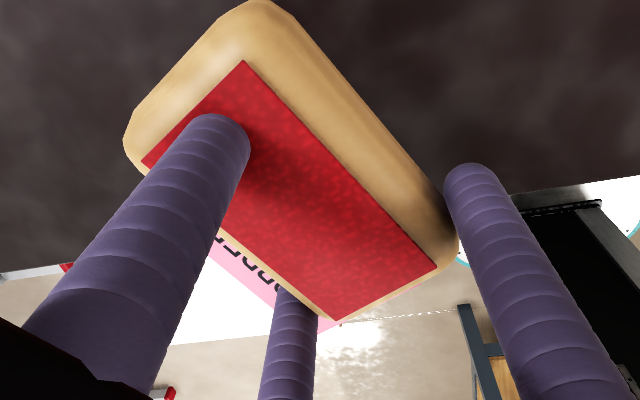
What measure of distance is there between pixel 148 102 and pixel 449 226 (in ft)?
0.302

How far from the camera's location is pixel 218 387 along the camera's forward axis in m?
1.984

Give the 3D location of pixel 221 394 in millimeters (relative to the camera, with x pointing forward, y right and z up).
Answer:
(2017, -496, -980)

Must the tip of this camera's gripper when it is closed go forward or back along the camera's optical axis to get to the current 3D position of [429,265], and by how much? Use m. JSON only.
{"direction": "back", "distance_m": 0.022}

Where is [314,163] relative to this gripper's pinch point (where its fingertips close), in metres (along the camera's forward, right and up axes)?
(-0.039, -0.007, 0.008)

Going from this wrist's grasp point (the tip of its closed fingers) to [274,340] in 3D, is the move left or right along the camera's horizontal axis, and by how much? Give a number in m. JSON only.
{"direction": "left", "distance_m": 0.020}

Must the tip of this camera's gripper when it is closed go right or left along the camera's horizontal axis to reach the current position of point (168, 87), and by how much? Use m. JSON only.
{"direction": "left", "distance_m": 0.043}

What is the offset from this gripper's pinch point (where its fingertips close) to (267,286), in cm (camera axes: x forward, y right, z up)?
(7.4, -3.3, -4.8)

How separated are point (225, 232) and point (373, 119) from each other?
2.15 inches

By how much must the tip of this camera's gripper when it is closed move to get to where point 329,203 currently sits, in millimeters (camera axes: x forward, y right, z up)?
(-32, -3, -2)

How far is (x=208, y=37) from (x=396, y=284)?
0.087m

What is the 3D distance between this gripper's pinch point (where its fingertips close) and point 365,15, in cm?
10.6

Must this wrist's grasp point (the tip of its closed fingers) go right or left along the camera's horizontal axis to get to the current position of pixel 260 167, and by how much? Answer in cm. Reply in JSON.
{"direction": "left", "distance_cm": 2.1}

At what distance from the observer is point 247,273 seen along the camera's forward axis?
210 mm

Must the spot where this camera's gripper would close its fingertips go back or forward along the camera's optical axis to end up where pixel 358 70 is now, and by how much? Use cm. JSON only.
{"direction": "forward", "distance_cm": 7.0}

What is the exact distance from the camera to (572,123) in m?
0.220

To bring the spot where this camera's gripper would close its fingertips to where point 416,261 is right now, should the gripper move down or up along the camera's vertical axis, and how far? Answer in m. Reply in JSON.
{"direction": "down", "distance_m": 0.020}

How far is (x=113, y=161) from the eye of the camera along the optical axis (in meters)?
0.250

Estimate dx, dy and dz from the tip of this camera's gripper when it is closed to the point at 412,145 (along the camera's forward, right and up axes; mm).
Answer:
(92, 49, 30)

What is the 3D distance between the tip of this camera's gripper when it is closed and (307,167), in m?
0.040
